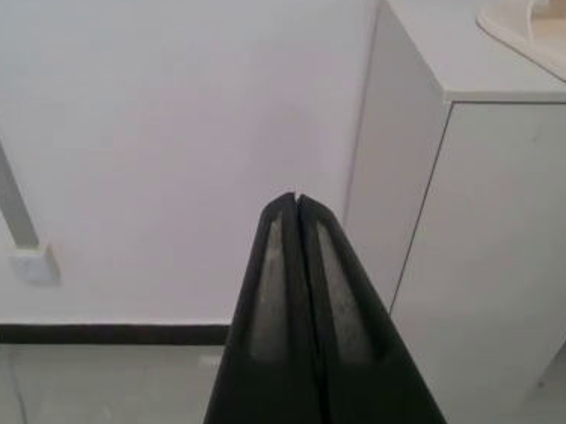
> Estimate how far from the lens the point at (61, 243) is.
792 mm.
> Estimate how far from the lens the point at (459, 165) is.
409 mm.
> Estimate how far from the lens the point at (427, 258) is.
480 mm.
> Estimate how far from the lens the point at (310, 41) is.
606 mm.
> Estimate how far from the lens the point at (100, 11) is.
563 mm.
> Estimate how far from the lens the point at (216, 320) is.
941 mm.
